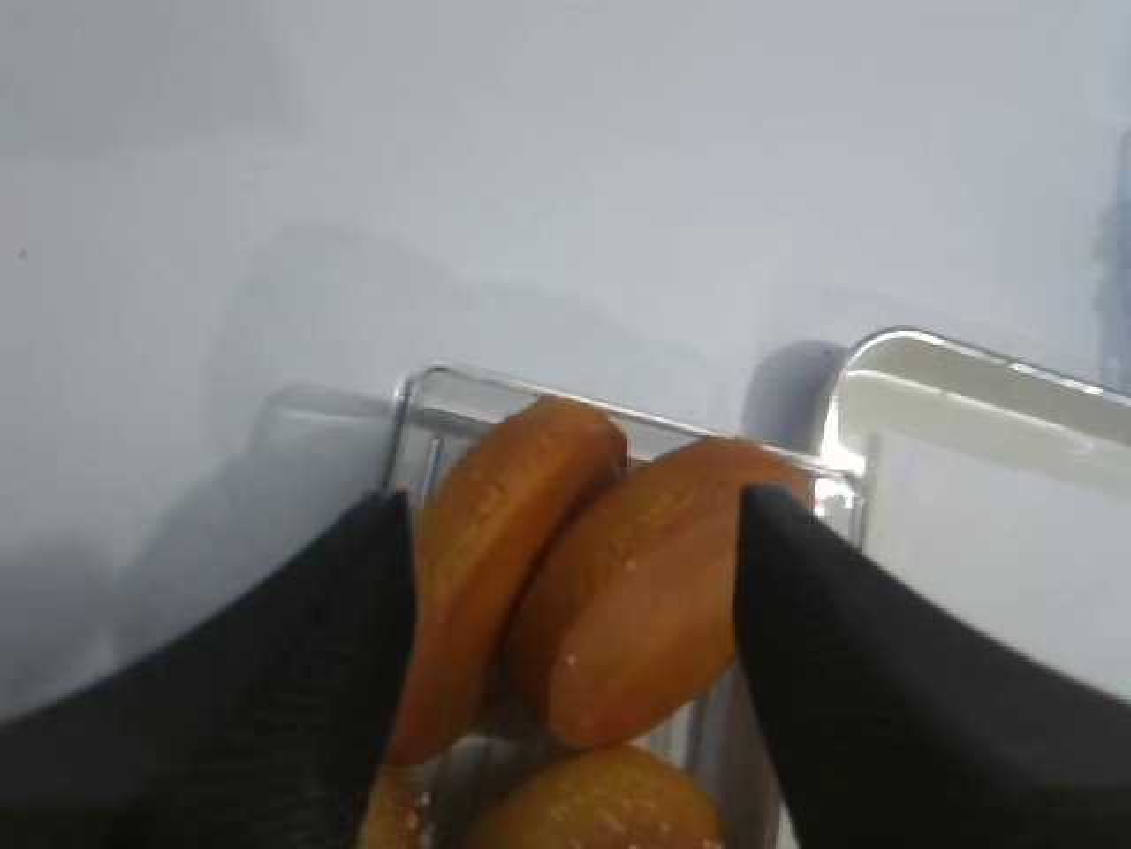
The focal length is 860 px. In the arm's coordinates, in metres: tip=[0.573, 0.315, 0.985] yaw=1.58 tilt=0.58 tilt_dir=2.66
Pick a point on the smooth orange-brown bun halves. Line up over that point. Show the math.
Smooth orange-brown bun halves: pixel (582, 593)
Where the gripper would land: (485, 557)
Error right in the image ≈ 0.025 m
Error up in the image ≈ -0.009 m
Image right, in the arm's axes = (cos(yaw), sin(yaw)) = (cos(1.58), sin(1.58)) = (-0.009, 1.000)
Image up, in the arm's axes = (-sin(yaw), cos(yaw)) = (-1.000, -0.009)
Move = error right × image right + error up × image up = 0.025 × (-0.009, 1.000) + (-0.009) × (-1.000, -0.009) = (0.009, 0.025) m
Target = tip + move = (0.573, 0.315) + (0.009, 0.025) = (0.582, 0.340) m
Length of the move = √(0.009² + 0.025²) = 0.027 m
Lined up before moving (within 0.02 m)? 0.027 ≥ 0.02, so no
